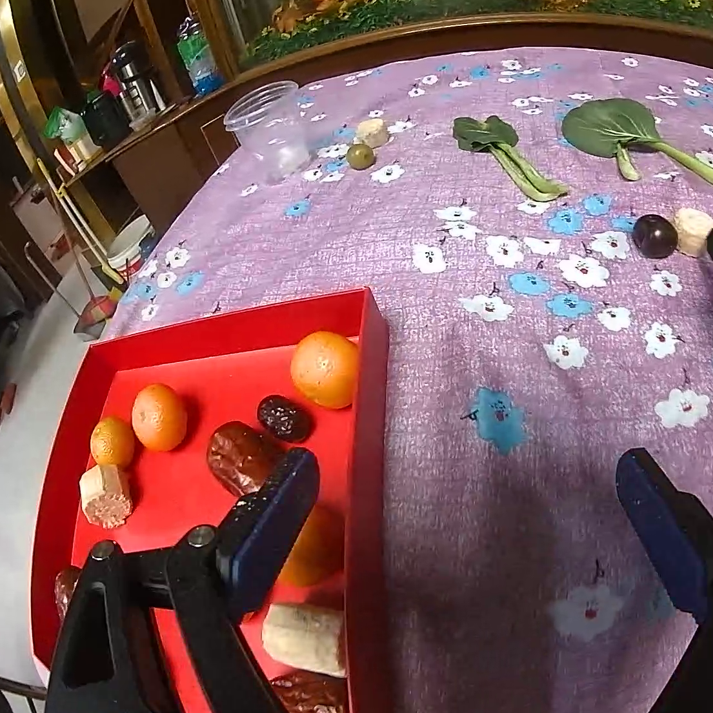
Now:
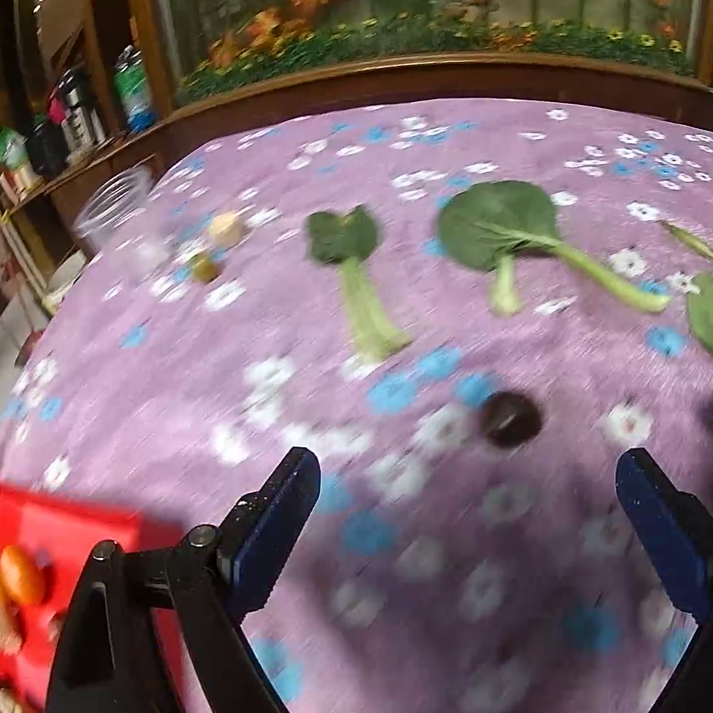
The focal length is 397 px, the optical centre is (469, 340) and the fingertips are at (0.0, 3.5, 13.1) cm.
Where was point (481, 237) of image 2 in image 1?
[599, 135]
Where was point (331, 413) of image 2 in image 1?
[520, 233]
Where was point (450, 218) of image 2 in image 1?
[572, 123]
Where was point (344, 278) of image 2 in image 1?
[503, 156]
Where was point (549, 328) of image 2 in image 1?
[667, 188]
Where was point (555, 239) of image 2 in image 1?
[657, 138]
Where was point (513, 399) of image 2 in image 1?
[659, 218]
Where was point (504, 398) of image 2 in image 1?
[653, 217]
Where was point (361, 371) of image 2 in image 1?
[536, 209]
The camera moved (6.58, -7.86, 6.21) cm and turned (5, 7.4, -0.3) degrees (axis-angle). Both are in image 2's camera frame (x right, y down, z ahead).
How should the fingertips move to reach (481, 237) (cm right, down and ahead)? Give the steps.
Match in image 1: (599, 135)
Lens distortion: too large to triangulate
Depth ≈ 25.2 cm
Right of the camera ≈ 0.8 cm
Down from the camera ≈ -6.7 cm
From the fingertips = (right, down, depth) − fingertips = (0.8, -6.7, 25.2) − (0.0, 3.5, 13.1) = (0.8, -10.2, 12.1) cm
Would the fingertips close on that exact spot? no
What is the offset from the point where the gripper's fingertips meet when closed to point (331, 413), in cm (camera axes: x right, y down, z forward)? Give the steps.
Match in image 1: (520, 233)
Lens distortion: small
With the camera's turn undone = (520, 233) rotated by (-5, -7.4, 0.3) degrees = (468, 270)
Shift in y = 270 − 413 = -143 px
Pixels from centre = 270 − 340 = -70 px
Depth = (focal length × move down − pixels from centre × move ahead) ÷ shift = (397 × (-7.86) − (-70) × 6.21) ÷ (-143) = (-3120.42 − (-434.7)) ÷ (-143) = -2685.72 ÷ (-143) = 18.8 cm
Right of the camera ≈ -6.8 cm
Down from the camera ≈ 3.7 cm
From the fingertips = (right, down, depth) − fingertips = (-6.8, 3.7, 18.8) − (0.0, 3.5, 13.1) = (-6.8, 0.2, 5.7) cm
Would the fingertips close on that exact spot? no
